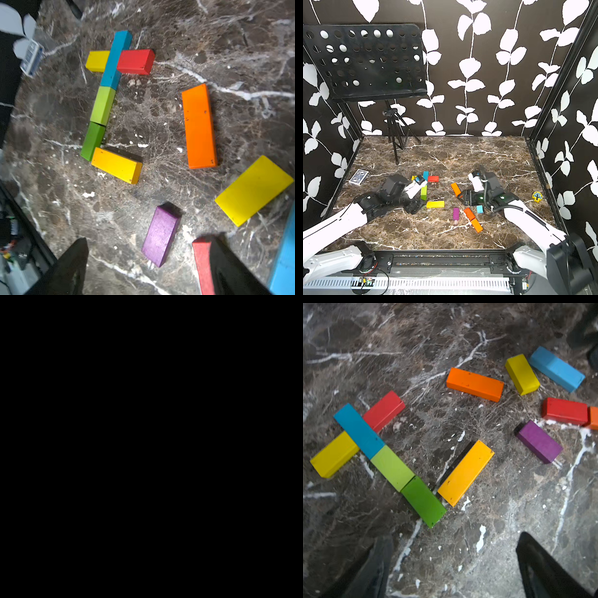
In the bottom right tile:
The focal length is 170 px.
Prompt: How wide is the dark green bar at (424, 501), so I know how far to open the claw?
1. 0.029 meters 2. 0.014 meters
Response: 1

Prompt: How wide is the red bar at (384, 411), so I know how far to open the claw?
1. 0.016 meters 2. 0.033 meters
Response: 2

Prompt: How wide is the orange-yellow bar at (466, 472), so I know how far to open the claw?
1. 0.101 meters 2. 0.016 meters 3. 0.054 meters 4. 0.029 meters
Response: 4

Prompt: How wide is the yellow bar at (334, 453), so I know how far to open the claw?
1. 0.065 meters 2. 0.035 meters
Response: 2

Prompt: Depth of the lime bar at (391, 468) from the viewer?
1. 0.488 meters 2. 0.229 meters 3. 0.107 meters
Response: 2

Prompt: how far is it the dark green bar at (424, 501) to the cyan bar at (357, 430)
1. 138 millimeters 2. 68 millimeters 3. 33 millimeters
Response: 1

